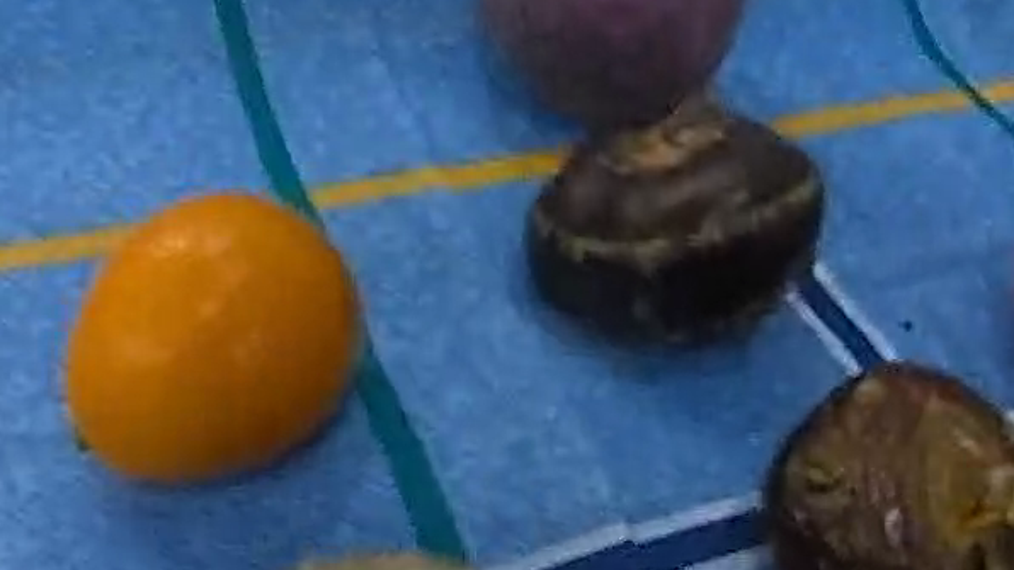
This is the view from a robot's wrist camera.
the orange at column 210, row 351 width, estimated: 3.8cm
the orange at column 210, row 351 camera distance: 12.9cm
